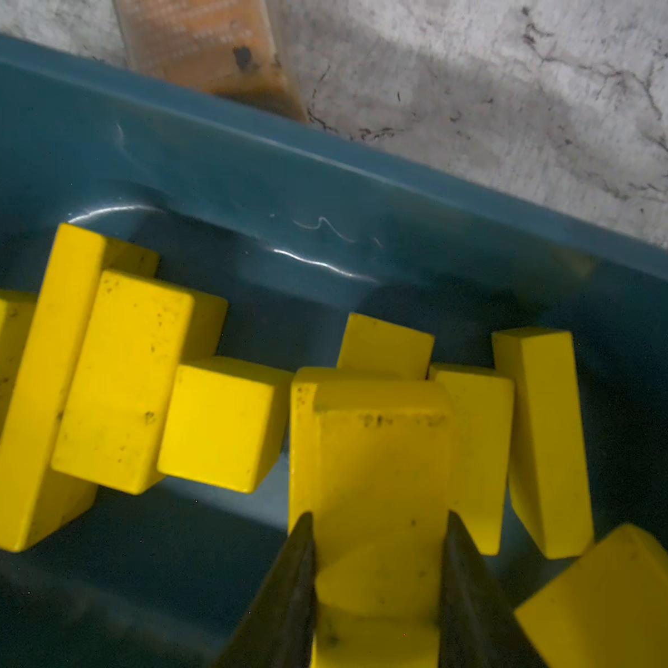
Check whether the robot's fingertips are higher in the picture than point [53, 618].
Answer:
yes
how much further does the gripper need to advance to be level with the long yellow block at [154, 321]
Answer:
35 millimetres
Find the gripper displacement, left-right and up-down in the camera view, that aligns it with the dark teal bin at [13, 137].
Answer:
left by 98 millimetres, then up by 85 millimetres
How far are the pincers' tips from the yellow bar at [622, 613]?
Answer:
64 millimetres
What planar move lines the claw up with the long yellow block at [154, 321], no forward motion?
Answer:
left by 67 millimetres, then up by 40 millimetres
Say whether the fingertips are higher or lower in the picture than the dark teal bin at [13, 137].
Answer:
lower
